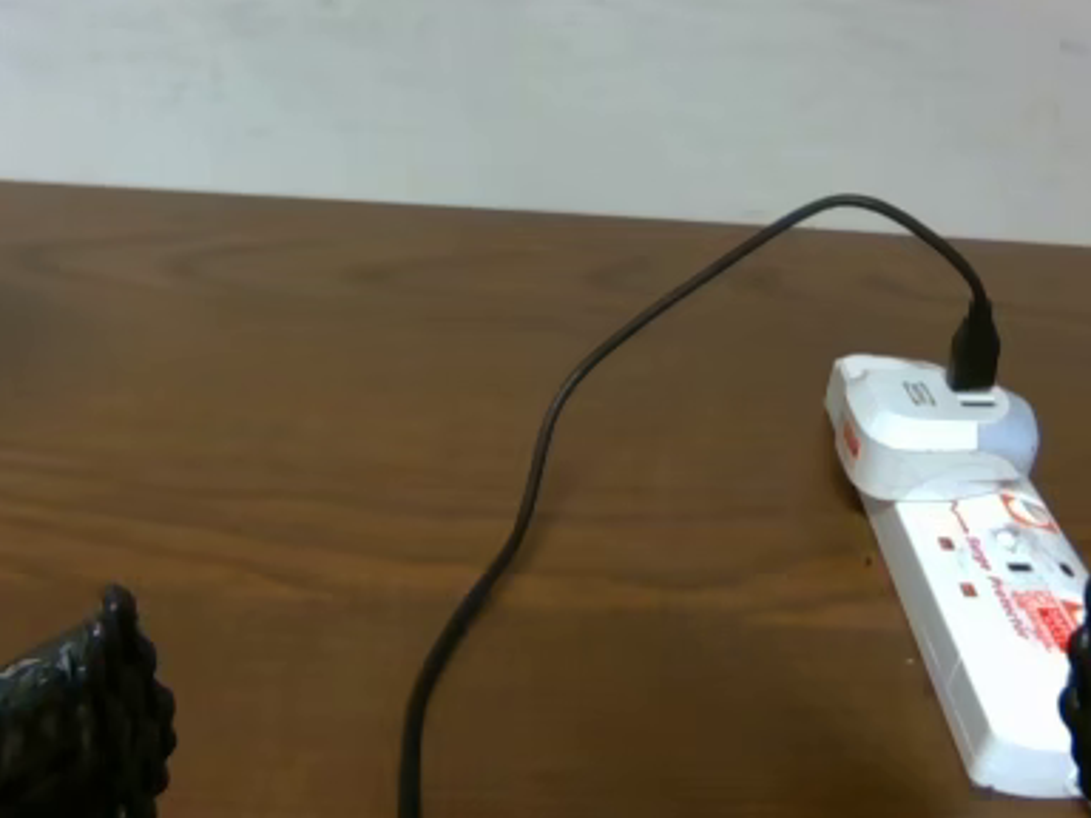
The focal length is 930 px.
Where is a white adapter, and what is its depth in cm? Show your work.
Location: (936, 444)
Edges: (912, 362), (1056, 796)
Apparent size = sqrt((1056 - 912)**2 + (796 - 362)**2) = 457 px
True size ~ 15.3 cm
Depth = focal length * true size / apparent size = 930 * 15.3 / 457 = 31.1 cm
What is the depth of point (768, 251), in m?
0.576
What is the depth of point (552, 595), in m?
0.322
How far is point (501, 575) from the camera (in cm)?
32.9
